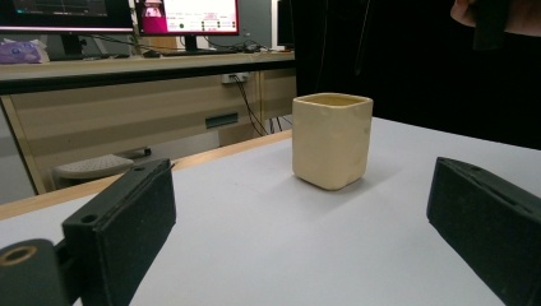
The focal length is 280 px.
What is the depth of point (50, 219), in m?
0.306
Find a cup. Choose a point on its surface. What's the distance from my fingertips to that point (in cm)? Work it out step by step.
Where the fingertips would meet: at (294, 171), depth ≈ 11.4 cm
Cup: at (331, 115), depth ≈ 31.1 cm
Forward = object depth - fingertip depth = 31.1 - 11.4 = 19.7 cm
Right of the fingertips ≈ 5.8 cm
Down from the fingertips ≈ -5.0 cm
Total distance = √(forward² + right² + down²) = √(19.7² + 5.8² + (-5.0)²) = 21.1 cm
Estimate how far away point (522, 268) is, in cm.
6.4
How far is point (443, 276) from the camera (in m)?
0.221
